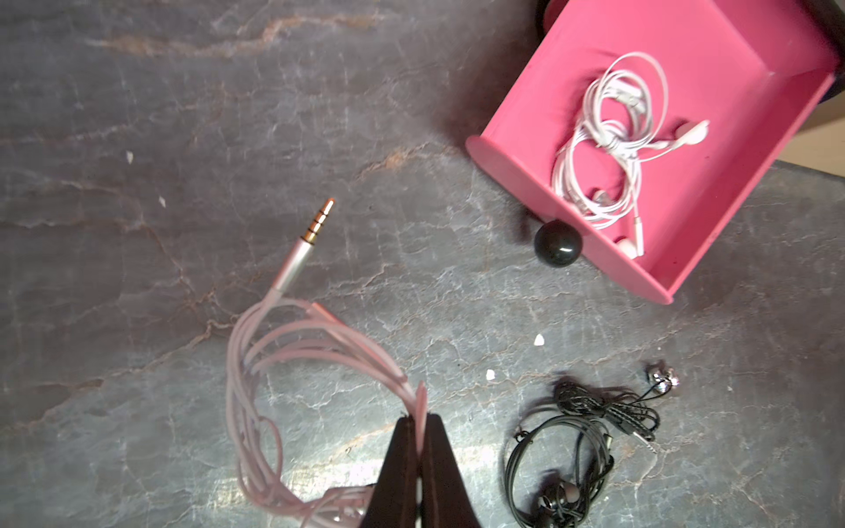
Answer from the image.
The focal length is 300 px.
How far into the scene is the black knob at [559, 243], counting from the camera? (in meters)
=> 0.193 meters
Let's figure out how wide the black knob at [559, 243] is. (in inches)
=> 1.2 inches
